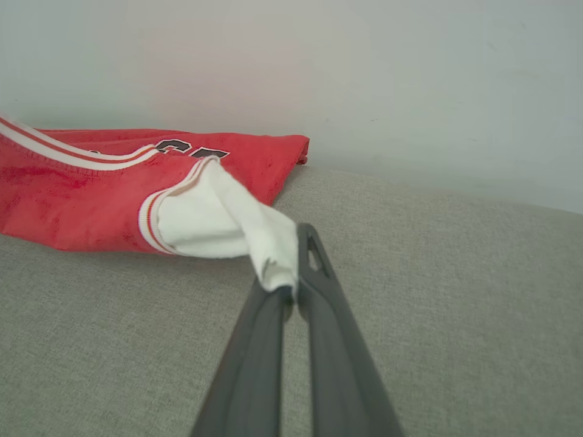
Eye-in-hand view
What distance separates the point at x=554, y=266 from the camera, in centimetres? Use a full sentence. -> From where the picture was taken, the point at x=554, y=266 is about 25.6 centimetres away.
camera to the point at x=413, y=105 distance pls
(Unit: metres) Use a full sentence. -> The estimated depth of the point at x=413, y=105 from the camera is 0.412 metres.
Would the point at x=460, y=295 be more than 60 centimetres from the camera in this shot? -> No.
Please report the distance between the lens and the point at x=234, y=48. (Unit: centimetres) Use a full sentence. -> The point at x=234, y=48 appears at a camera distance of 41.8 centimetres.
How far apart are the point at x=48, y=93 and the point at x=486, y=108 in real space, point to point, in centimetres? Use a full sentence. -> The direct distance between the point at x=48, y=93 and the point at x=486, y=108 works out to 78.1 centimetres.
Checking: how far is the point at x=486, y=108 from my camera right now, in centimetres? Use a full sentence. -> Relative to the camera, the point at x=486, y=108 sits at a depth of 39.0 centimetres.
